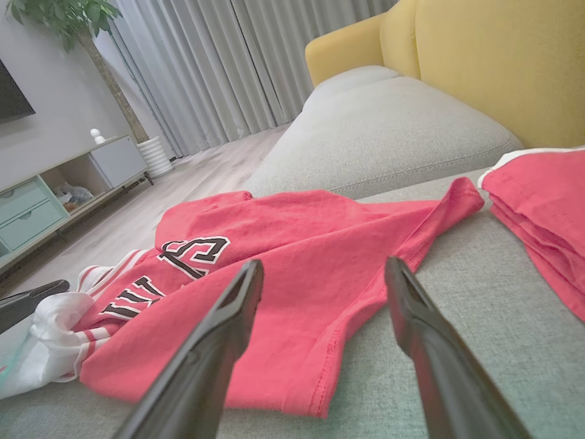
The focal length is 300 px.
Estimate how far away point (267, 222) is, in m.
0.236
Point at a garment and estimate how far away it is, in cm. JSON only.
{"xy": [323, 238], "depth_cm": 21.6}
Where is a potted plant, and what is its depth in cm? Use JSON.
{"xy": [74, 19], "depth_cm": 238.5}
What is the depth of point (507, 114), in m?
0.594
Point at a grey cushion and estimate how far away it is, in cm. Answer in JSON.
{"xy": [388, 136], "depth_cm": 56.8}
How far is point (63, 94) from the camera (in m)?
2.455
